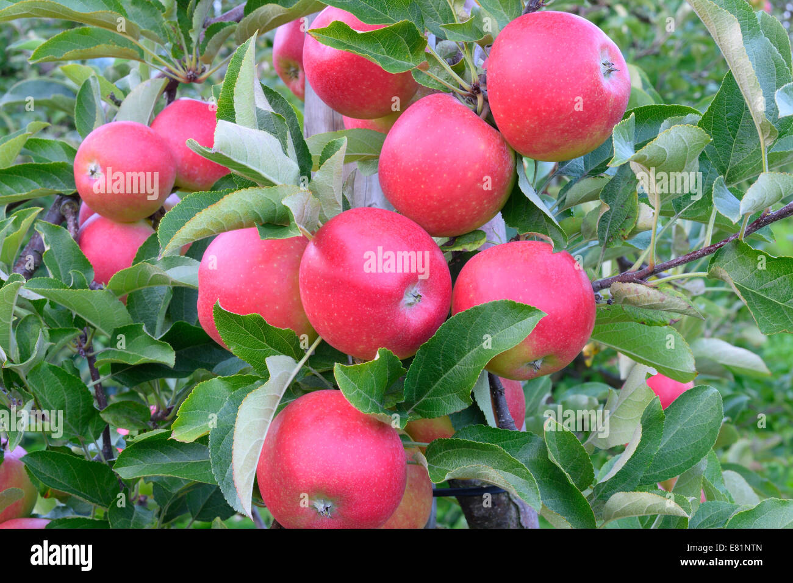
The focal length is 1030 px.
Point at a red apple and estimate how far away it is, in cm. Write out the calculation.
Pixel: (374, 283)
Edge pixels: (314, 237), (436, 329)
Apparent span = √((436 − 314)² + (329 − 237)²) = 153 px
Physical span ≈ 8.0 cm
Depth = focal length × physical span ÷ apparent span = 1030 × 8.0 ÷ 153 = 53.9 cm
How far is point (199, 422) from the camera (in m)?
0.557
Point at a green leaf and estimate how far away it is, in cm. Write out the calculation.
Pixel: (257, 424)
Edge pixels: (246, 515), (280, 356)
Apparent span = √((280 − 246)² + (515 − 356)²) = 163 px
Physical span ≈ 8.3 cm
Depth = focal length × physical span ÷ apparent span = 1030 × 8.3 ÷ 163 = 52.4 cm
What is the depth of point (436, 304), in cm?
55.8
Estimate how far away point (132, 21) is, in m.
0.750
